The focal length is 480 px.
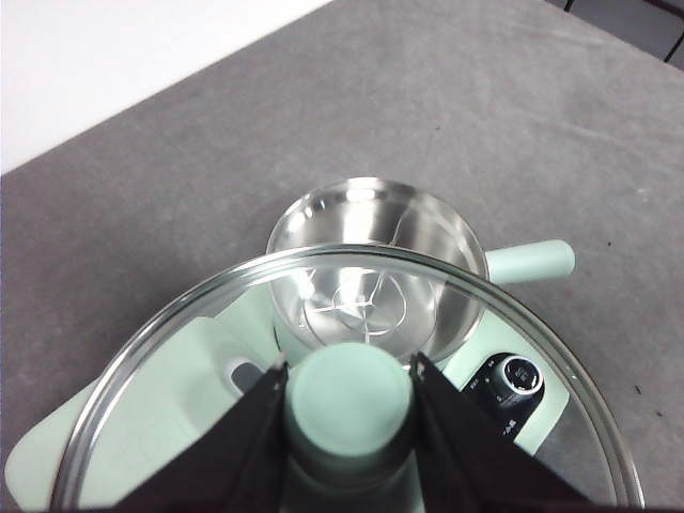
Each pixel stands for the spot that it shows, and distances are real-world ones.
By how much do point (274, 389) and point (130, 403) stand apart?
0.269 m

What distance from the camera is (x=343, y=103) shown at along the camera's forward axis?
0.631 meters

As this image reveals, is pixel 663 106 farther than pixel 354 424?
Yes

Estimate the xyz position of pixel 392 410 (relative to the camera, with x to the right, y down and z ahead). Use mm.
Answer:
(9, 33, 103)

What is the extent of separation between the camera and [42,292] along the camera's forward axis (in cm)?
45.9

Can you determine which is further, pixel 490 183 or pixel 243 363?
pixel 490 183

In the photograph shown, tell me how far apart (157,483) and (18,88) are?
0.557 meters

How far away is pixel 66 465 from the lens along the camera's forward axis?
13.5 centimetres

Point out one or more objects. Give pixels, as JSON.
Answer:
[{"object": "glass lid", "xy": [214, 353]}]

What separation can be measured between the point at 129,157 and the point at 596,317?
0.531 metres

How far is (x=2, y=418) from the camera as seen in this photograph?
397mm

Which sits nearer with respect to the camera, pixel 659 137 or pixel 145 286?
pixel 145 286

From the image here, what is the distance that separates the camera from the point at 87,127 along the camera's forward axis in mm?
575

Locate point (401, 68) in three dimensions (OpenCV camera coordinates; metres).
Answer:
(0.071, -0.262, 0.677)

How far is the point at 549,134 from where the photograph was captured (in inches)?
24.75

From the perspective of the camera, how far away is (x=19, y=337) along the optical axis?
0.434 metres

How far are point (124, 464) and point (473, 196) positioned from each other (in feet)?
1.425

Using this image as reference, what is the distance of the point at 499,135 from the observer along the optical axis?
62.1 cm
